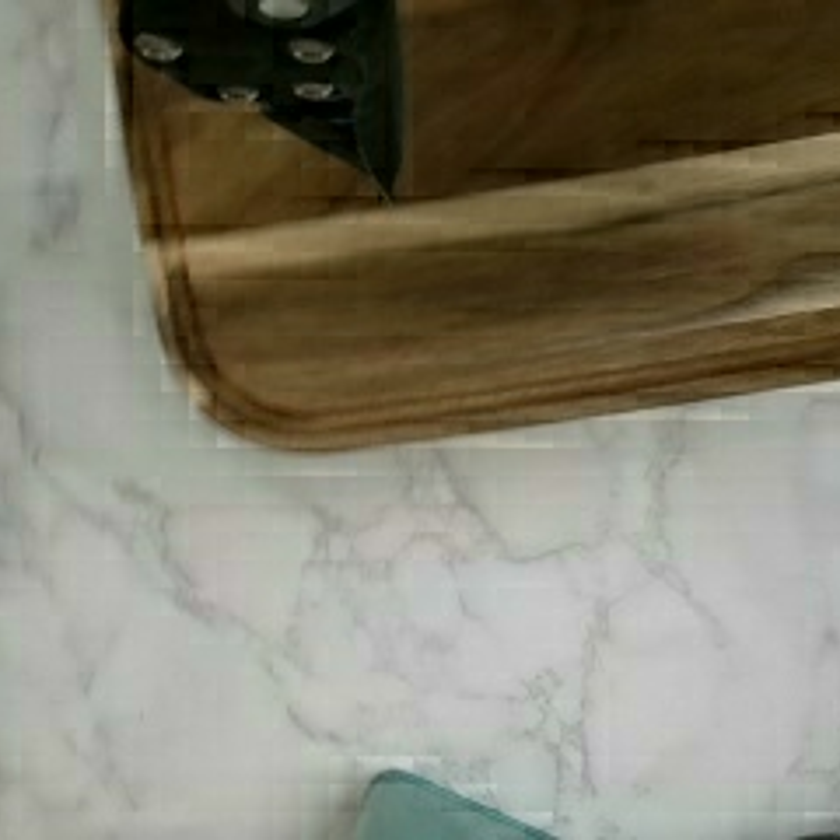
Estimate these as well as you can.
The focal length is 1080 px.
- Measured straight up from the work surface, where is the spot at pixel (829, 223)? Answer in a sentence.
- It's 0.7 in up.
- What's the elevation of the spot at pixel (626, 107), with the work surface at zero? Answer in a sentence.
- Its height is 0.7 in.
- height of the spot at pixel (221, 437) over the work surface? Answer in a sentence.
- Its height is 0.0 in.
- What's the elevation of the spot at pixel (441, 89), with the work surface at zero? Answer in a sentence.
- It's 0.6 in up.
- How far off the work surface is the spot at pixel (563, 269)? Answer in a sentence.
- Its height is 0.6 in.
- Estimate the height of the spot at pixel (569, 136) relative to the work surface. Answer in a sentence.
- It's 0.7 in up.
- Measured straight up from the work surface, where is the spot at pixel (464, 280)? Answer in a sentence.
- Its height is 0.6 in.
